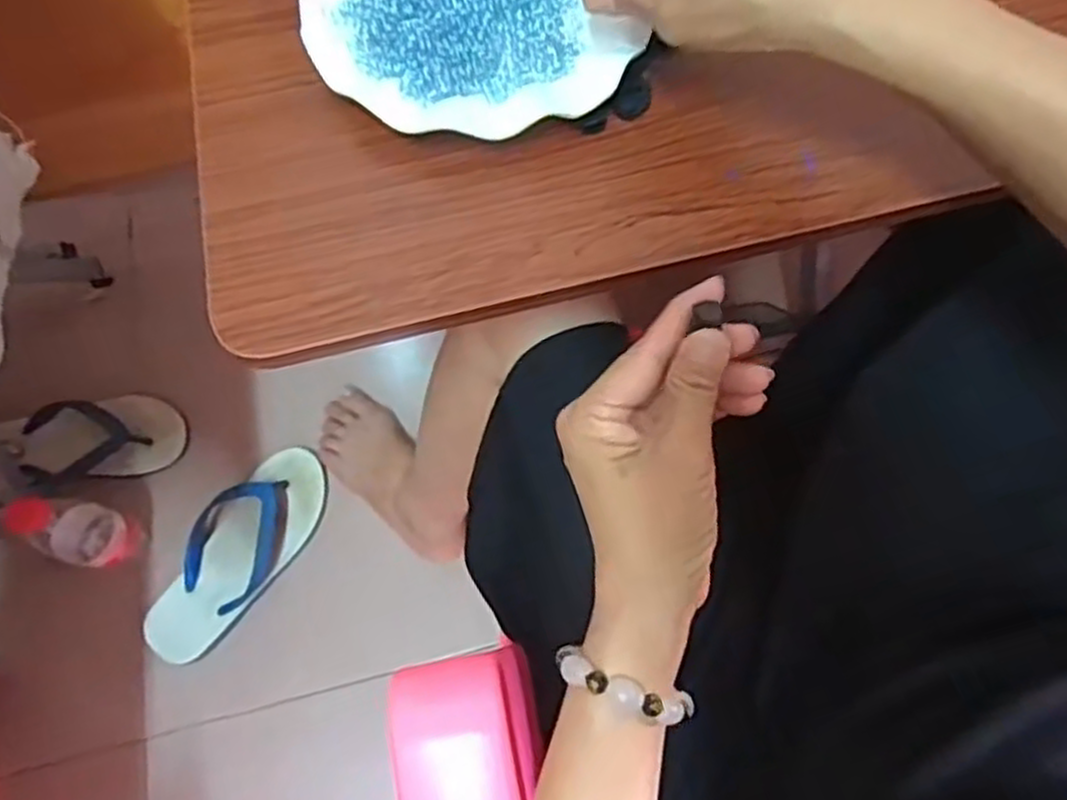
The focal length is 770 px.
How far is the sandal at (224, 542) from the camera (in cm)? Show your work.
Opposite edges: (317, 457), (148, 646)
True size ≈ 26.7 cm
Apparent size = √((317 - 148)² + (646 - 457)²) = 254 px
Depth = focal length × true size / apparent size = 770 × 26.7 / 254 = 80.9 cm
